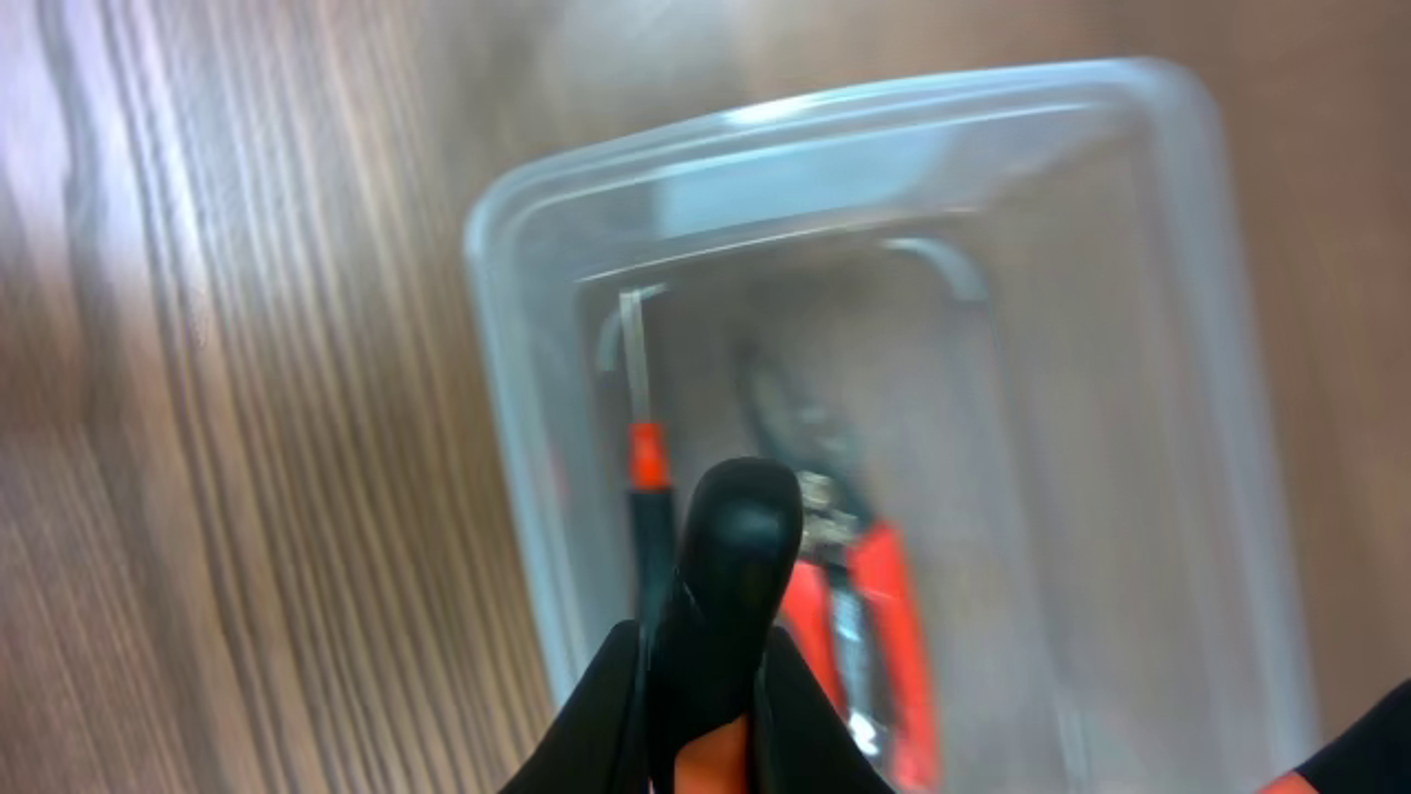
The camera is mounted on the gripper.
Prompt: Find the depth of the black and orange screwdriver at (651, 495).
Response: 10.1 inches.

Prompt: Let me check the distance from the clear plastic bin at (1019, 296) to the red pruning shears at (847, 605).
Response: 5.4 inches.

